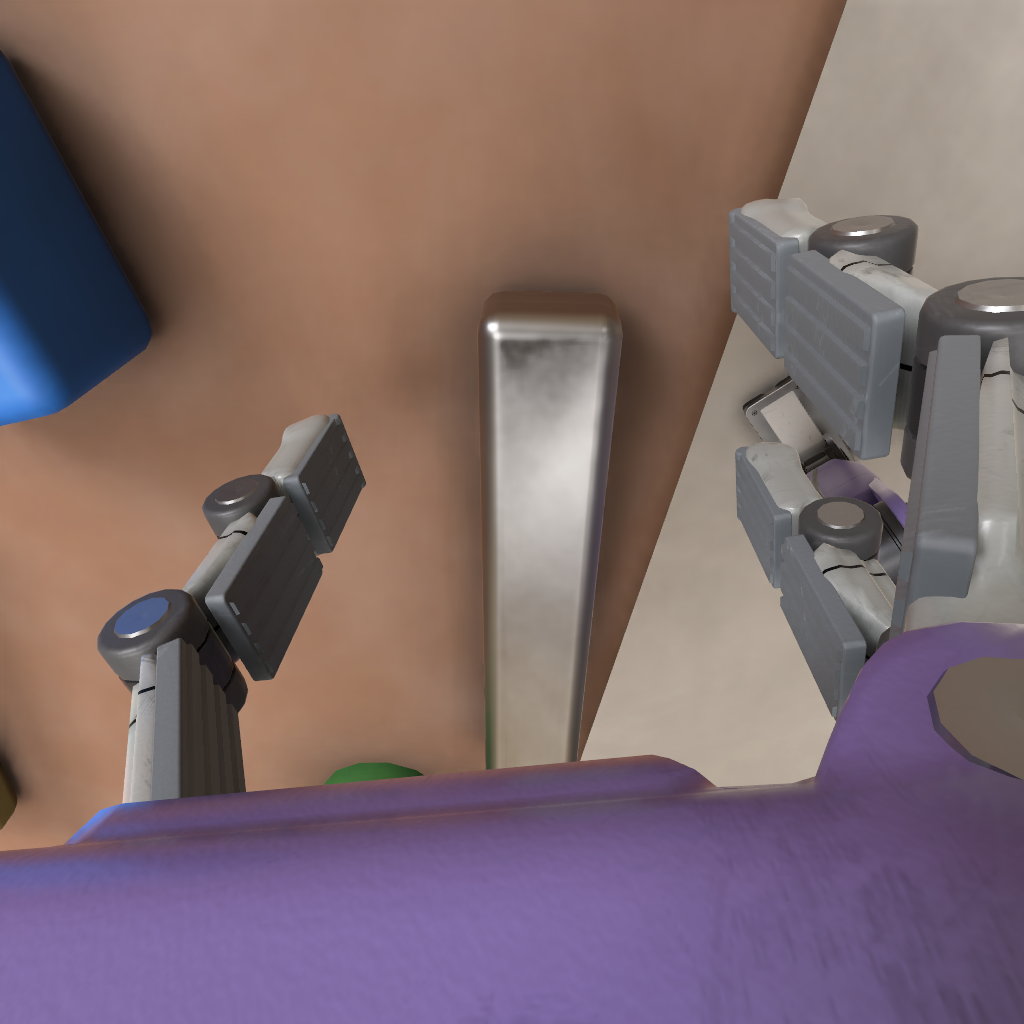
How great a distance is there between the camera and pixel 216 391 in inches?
7.86

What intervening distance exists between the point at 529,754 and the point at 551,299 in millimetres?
167

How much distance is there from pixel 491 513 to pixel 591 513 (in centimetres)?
2.8

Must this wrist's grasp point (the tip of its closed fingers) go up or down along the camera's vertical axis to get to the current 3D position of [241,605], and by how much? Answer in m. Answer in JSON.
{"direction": "down", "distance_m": 0.030}

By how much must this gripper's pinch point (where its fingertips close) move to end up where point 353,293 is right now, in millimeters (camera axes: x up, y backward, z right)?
(45, -35, -48)

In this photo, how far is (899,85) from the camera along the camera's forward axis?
812mm

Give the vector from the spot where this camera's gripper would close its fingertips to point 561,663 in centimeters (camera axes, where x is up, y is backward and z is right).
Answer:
(-6.5, -7.6, 1.2)

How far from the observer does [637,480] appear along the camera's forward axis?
8.33 inches

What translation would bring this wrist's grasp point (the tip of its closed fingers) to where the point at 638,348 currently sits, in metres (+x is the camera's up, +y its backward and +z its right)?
(0.031, -0.041, 0.031)

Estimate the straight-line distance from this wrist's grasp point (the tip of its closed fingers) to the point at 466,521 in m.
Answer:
0.081

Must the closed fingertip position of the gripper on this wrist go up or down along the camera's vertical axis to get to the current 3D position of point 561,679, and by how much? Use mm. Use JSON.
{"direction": "down", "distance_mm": 71}

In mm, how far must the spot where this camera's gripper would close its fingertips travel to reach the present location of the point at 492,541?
55

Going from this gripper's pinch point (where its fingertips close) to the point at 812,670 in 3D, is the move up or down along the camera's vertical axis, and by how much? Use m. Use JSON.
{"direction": "down", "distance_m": 0.044}

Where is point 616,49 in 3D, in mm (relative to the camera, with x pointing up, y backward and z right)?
(103, -148, 23)

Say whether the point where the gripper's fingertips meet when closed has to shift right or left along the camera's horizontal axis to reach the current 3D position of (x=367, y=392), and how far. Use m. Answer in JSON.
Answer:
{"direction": "left", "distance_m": 0.048}

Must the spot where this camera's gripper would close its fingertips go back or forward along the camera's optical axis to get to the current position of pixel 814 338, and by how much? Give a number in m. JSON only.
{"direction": "back", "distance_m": 0.052}

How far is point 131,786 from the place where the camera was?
3.06 inches

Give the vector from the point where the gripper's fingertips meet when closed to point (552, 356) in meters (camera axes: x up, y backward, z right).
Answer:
(0.023, -0.016, 0.005)

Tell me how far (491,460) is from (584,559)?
0.140 ft

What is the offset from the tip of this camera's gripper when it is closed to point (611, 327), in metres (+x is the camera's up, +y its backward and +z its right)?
(0.030, -0.013, 0.019)
